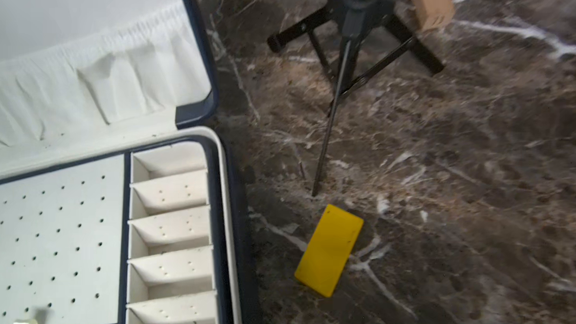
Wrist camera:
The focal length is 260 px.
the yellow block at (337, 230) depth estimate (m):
0.20
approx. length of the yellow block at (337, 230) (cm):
6
